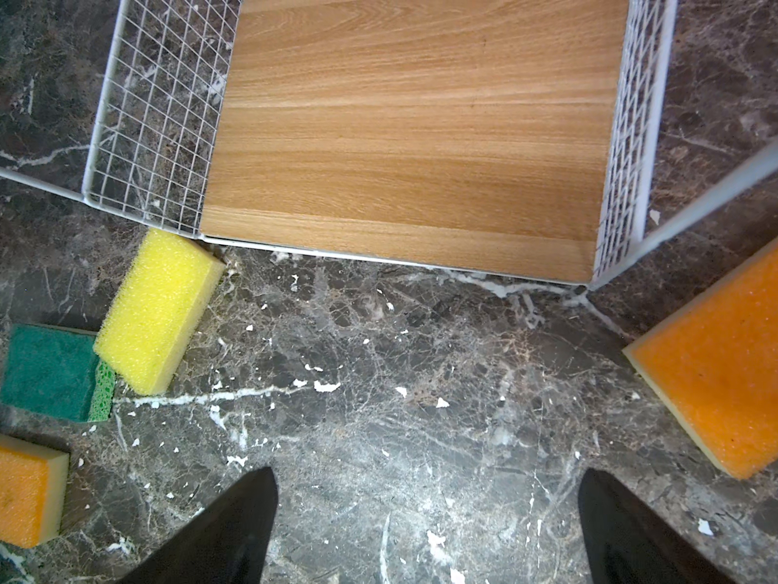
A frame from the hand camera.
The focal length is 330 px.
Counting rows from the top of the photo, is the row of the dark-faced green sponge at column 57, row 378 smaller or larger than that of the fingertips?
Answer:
Smaller
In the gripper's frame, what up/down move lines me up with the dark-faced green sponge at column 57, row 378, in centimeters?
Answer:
Down by 9.8 cm
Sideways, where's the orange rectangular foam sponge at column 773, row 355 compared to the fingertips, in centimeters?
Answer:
Right by 16.6 cm
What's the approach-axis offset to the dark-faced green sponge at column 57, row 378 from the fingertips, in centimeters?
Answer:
Around 17.1 cm
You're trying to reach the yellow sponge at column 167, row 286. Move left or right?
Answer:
Left
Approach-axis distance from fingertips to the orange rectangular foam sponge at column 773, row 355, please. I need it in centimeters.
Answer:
Around 6.4 cm
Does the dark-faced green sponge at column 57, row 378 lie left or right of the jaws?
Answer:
Left
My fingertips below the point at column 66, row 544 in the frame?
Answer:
No
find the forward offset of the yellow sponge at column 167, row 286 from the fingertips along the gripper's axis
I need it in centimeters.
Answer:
Around 18.0 cm
